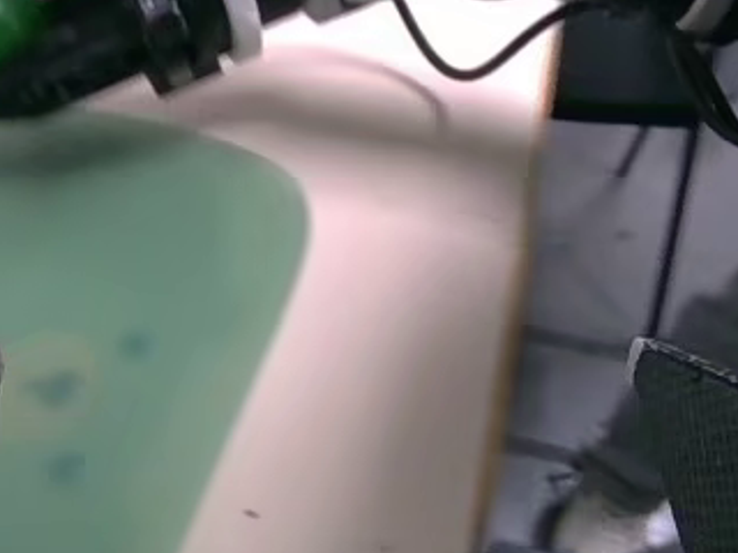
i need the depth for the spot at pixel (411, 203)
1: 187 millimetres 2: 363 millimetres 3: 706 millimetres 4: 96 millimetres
2: 363 millimetres
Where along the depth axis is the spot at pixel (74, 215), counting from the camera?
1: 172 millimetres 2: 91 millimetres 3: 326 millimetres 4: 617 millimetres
3: 326 millimetres
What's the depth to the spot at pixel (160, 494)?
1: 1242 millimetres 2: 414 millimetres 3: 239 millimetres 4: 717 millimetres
3: 239 millimetres
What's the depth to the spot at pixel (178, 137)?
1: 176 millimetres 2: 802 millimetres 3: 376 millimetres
3: 376 millimetres
